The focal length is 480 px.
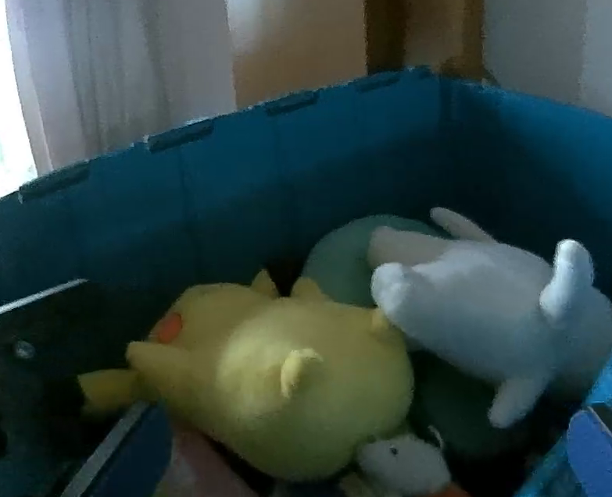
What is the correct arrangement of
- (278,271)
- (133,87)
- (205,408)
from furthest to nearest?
(133,87)
(278,271)
(205,408)

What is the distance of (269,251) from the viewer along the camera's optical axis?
49.8cm

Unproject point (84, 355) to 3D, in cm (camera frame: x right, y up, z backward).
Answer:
(-20.4, -9.4, -39.8)

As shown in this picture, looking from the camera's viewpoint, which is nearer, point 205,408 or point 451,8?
point 205,408

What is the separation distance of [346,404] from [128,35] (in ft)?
4.13

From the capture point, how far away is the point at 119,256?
15.81 inches

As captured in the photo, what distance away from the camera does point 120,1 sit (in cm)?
113.1

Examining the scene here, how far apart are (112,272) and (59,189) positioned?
8.8cm

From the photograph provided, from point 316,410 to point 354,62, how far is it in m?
0.51

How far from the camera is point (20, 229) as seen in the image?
341mm

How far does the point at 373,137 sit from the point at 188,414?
36.6 cm

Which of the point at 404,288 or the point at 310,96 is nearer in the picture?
the point at 404,288

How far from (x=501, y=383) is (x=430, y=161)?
0.35 metres

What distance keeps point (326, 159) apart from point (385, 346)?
0.841 ft

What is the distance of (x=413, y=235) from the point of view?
41.3 centimetres

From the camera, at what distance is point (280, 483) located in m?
0.31

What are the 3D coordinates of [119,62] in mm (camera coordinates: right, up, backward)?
(-536, 518, -1211)

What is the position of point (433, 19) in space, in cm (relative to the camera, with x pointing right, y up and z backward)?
(15.8, 30.3, -56.6)

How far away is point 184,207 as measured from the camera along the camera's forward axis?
0.43 meters

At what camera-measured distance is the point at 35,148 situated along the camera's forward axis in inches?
42.11

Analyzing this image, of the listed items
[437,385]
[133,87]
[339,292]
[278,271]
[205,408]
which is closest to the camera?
[205,408]

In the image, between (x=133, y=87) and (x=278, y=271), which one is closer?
(x=278, y=271)

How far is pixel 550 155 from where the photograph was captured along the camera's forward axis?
1.553 ft
